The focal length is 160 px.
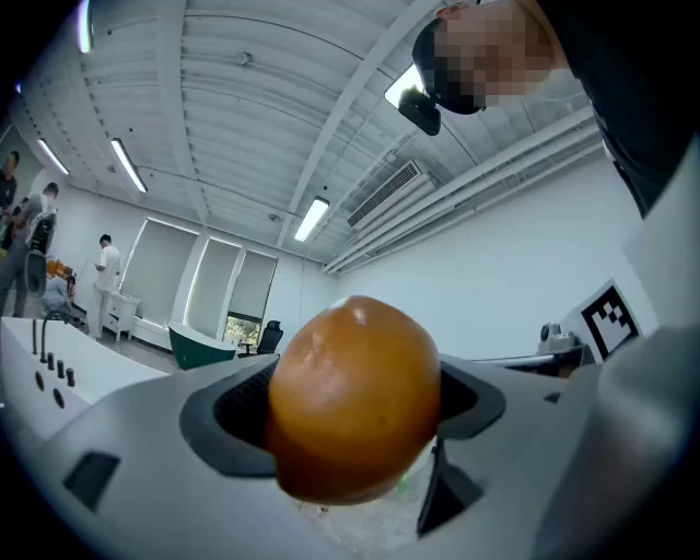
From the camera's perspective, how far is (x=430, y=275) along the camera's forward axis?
6.185 feet

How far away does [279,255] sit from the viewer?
352.3 centimetres

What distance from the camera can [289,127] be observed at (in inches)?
46.77

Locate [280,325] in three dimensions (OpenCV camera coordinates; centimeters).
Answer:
(-146.3, 100.4, 318.7)

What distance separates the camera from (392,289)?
7.809 feet

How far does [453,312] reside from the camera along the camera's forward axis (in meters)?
1.506

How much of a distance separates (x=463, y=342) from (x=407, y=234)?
64.22 inches

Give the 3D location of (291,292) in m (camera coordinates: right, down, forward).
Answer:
(-1.304, 0.343, 3.465)

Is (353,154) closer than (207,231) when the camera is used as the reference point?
Yes

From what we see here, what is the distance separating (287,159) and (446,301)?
2337 millimetres

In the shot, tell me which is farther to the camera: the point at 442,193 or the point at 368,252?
the point at 368,252

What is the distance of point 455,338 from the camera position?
1.394 m

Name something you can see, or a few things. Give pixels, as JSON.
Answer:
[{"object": "food", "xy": [353, 407]}]

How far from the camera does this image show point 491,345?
43.02 inches

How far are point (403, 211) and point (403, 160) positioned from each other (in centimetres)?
58.7

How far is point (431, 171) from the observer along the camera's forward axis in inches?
58.93

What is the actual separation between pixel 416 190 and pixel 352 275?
2.244 metres

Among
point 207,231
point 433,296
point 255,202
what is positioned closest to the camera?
point 433,296
